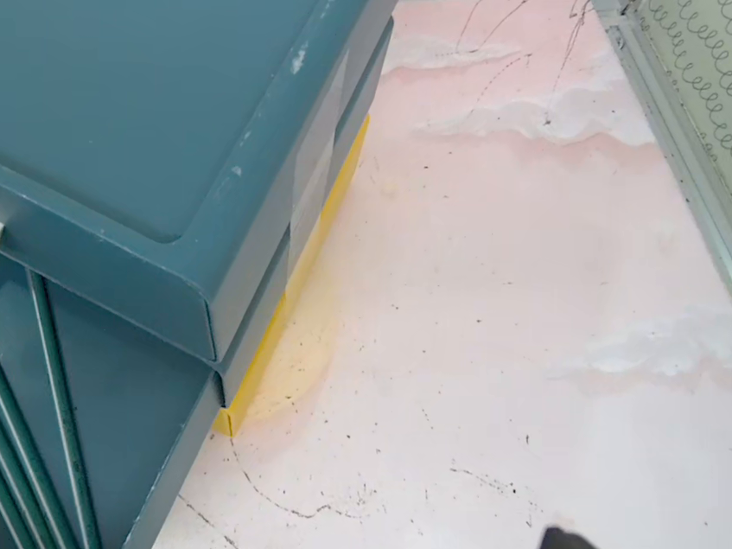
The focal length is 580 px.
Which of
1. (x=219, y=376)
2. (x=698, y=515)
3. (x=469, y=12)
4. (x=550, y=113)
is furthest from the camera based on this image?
(x=469, y=12)

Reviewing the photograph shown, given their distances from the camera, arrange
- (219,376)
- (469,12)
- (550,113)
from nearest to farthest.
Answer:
(219,376)
(550,113)
(469,12)

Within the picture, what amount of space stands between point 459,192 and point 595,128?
0.430 feet

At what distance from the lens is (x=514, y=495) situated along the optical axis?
14.82 inches

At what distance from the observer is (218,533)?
1.098ft

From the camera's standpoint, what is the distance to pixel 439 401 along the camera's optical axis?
39.0 centimetres

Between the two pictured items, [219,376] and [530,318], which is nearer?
[219,376]

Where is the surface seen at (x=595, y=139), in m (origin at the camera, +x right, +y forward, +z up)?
(0.175, 0.498, 0.101)

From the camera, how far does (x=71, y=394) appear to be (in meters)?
0.27

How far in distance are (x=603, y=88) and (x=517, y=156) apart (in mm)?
106

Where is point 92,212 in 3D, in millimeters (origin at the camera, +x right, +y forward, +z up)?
(-79, 156, 17)

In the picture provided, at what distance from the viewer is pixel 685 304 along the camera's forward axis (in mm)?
450

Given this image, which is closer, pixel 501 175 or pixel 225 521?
pixel 225 521

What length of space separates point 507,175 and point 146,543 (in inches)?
13.84

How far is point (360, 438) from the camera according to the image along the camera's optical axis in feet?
1.22

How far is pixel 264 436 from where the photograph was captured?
0.36m

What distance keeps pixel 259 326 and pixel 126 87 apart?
11.8 centimetres

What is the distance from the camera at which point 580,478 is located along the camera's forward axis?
388 mm

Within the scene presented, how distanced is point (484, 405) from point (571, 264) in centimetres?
12.1

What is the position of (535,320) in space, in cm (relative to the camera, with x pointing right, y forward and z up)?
(11.0, 42.5, -2.7)

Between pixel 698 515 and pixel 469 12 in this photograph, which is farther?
pixel 469 12

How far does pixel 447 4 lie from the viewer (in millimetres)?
538

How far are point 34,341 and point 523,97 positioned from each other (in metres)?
0.41
